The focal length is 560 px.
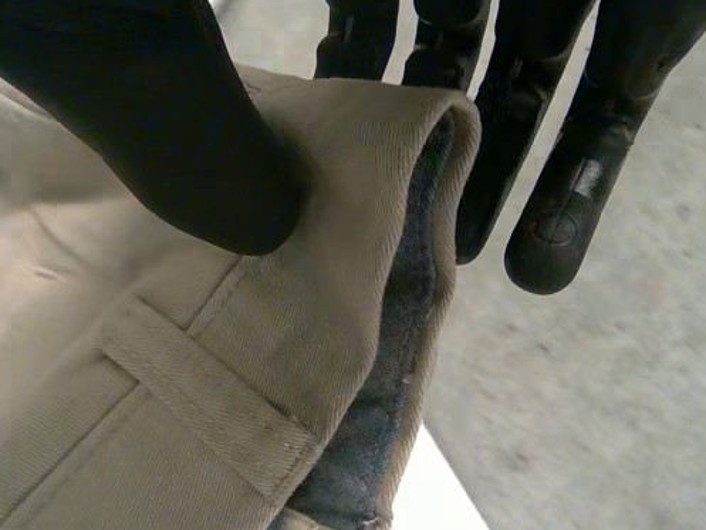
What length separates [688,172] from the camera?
51.3cm

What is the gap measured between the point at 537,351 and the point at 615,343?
0.078 meters

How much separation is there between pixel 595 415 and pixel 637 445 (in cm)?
4.5

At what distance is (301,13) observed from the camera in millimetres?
801

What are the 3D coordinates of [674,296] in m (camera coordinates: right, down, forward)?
(0.302, 0.029, 0.513)

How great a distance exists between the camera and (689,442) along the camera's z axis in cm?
49.8

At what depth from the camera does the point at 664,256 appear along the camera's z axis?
52.0cm

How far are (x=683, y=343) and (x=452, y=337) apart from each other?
0.235 metres

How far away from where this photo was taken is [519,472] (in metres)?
0.586

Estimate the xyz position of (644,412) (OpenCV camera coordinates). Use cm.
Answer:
(27.9, 14.1, 52.1)

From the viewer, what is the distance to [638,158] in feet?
1.766

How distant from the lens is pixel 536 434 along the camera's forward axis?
1.897 feet

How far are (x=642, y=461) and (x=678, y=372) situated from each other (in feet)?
0.300

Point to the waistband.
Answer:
(334, 225)

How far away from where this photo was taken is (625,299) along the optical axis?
53.8 centimetres
